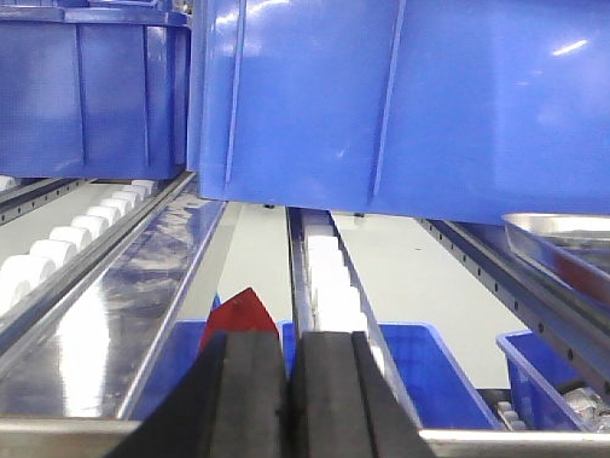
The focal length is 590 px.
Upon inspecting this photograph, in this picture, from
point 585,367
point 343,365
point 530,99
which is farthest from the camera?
point 530,99

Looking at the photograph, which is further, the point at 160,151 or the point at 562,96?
the point at 160,151

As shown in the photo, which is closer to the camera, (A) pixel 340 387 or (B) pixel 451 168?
(A) pixel 340 387

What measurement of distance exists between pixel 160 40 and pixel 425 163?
0.327m

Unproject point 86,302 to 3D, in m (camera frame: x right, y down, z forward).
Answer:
(-0.096, 0.032, 0.259)

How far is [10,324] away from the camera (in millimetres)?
281

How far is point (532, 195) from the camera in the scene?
0.428 m

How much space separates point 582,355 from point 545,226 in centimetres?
11.0

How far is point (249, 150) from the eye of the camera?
41.1 cm

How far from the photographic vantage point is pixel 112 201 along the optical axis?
55.5 cm

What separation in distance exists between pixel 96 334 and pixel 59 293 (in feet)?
0.381

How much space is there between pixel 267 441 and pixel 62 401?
0.464 ft

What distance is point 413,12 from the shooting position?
1.242ft

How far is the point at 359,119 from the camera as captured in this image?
0.405 meters

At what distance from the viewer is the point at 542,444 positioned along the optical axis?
18.2cm

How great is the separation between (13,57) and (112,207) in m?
0.199

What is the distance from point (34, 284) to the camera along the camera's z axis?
1.113 feet

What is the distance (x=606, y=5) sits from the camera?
38.0cm

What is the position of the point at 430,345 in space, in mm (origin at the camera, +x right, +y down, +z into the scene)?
(230, 213, 1124)

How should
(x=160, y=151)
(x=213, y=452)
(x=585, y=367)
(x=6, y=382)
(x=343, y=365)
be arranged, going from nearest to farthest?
(x=213, y=452), (x=343, y=365), (x=6, y=382), (x=585, y=367), (x=160, y=151)

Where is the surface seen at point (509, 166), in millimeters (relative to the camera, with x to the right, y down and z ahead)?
(141, -44, 420)

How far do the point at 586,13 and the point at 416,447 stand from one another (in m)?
0.387

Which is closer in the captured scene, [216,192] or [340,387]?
[340,387]
